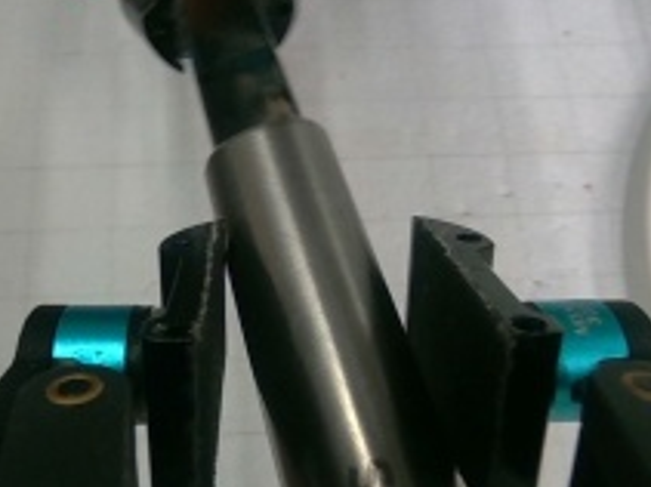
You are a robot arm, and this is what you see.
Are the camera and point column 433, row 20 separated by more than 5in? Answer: Yes
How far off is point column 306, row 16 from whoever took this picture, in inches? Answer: The range from the camera to point column 306, row 16 is 8.7in.
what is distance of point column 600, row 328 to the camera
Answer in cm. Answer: From where the picture was taken, point column 600, row 328 is about 8.0cm away.
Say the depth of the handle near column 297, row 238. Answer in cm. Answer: From the viewpoint of this photo, the handle near column 297, row 238 is 9.3cm away.
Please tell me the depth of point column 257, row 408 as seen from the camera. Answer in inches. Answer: Seen from the camera, point column 257, row 408 lies at a depth of 7.0in.
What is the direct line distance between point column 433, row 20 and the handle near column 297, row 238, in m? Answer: Point column 433, row 20 and the handle near column 297, row 238 sit about 0.157m from each other.
